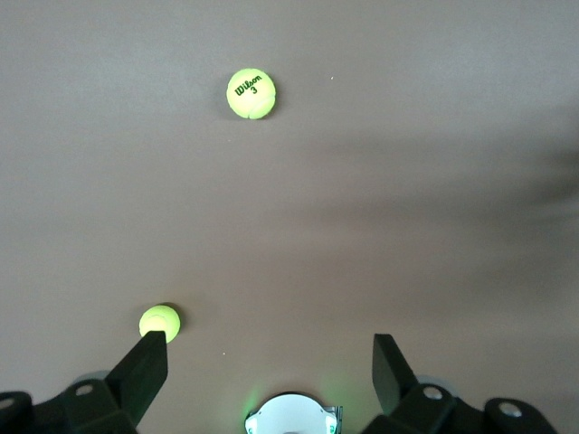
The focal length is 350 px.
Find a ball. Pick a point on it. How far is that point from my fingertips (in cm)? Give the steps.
Where the fingertips would meet: at (270, 353), depth ≈ 16.4 cm
Ball: at (250, 88), depth ≈ 46.9 cm
Forward = object depth - fingertip depth = 46.9 - 16.4 = 30.5 cm
Right of the fingertips ≈ -4.6 cm
Down from the fingertips ≈ -24.0 cm
Total distance = √(forward² + right² + down²) = √(30.5² + (-4.6)² + (-24.0)²) = 39.1 cm
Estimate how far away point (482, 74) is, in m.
0.533
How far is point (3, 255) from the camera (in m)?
0.595
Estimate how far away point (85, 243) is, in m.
0.594
